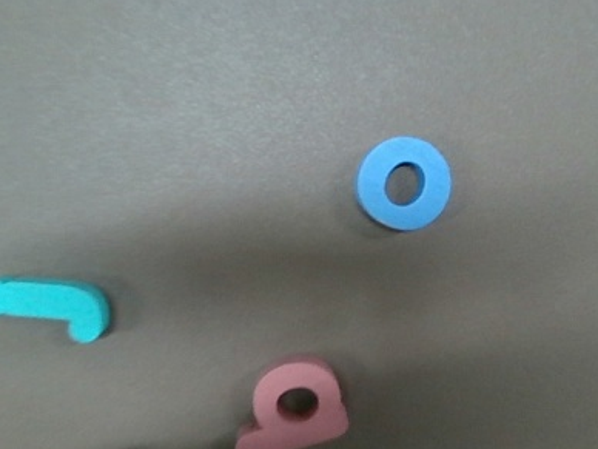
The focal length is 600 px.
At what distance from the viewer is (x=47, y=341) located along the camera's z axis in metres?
0.166

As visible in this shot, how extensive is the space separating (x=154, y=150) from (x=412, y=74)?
2.87 inches

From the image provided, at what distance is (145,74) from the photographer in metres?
0.163

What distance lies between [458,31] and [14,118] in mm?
121

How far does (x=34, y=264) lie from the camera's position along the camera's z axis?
0.165 meters

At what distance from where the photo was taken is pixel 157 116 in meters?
0.164

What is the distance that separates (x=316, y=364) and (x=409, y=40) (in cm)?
9.2

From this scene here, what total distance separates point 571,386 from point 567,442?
0.018 meters

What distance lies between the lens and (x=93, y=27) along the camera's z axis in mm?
161

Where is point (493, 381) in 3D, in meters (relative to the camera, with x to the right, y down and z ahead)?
(0.058, 0.047, 0.172)

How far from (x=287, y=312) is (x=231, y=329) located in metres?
0.016

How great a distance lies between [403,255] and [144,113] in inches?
3.18

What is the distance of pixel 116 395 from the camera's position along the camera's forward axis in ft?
0.551

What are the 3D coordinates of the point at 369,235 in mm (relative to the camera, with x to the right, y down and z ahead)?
(20, 3, 168)

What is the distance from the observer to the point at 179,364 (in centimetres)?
16.8

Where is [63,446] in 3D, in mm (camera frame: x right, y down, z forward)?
(-68, 64, 168)

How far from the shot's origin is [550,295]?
6.74 inches

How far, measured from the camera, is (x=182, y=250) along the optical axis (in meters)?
0.166
